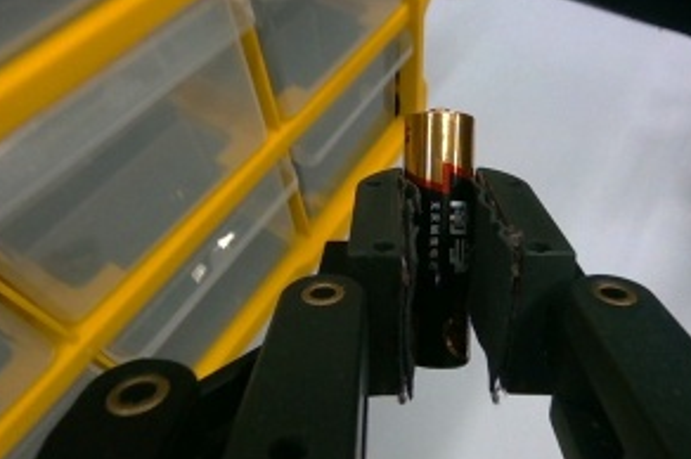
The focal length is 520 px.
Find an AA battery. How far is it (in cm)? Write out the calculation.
Pixel: (436, 128)
Endpoints: (437, 109), (446, 365)
Size in the image = sqrt((446 - 437)**2 + (365 - 109)**2) = 256 px
Actual size ~ 4.6 cm
Distance = focal length * actual size / size in the image = 520 * 4.6 / 256 = 9.3 cm
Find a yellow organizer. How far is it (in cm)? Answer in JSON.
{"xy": [102, 112], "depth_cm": 15.0}
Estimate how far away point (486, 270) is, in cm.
8.6
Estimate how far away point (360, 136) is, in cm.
33.9
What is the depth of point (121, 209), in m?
0.186
